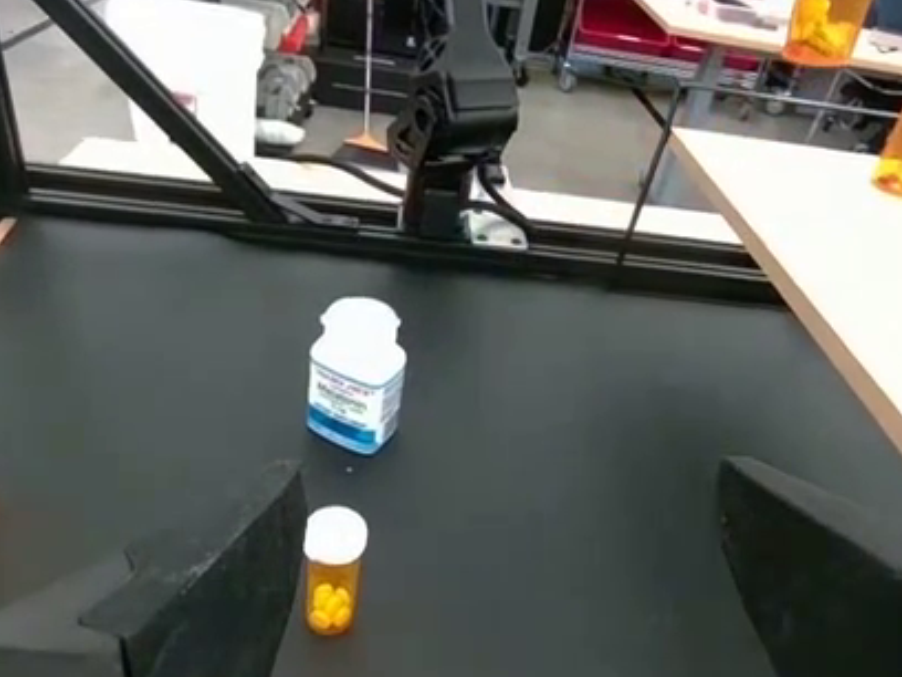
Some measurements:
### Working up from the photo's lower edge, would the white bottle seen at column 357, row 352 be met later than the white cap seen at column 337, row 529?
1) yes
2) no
1

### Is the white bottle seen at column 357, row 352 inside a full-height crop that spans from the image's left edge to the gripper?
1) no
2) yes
2

